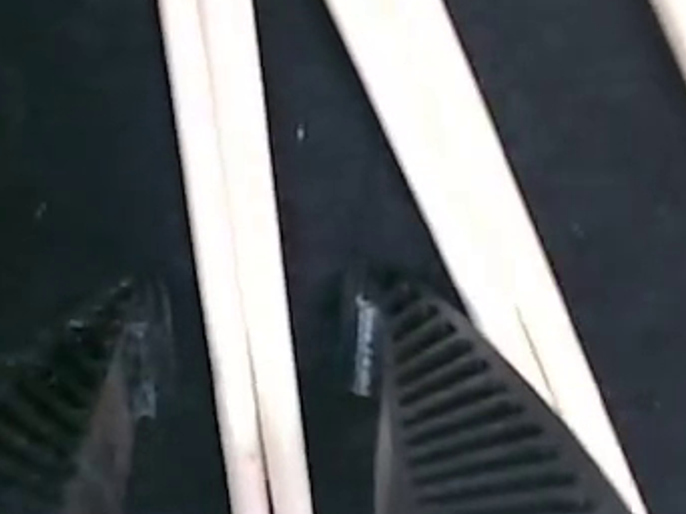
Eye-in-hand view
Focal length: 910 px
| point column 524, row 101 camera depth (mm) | 113 |
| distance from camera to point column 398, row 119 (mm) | 112 |
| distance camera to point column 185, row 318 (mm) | 123 |
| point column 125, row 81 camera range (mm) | 106 |
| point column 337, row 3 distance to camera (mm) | 104 |
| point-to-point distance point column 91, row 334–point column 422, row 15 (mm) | 55 |
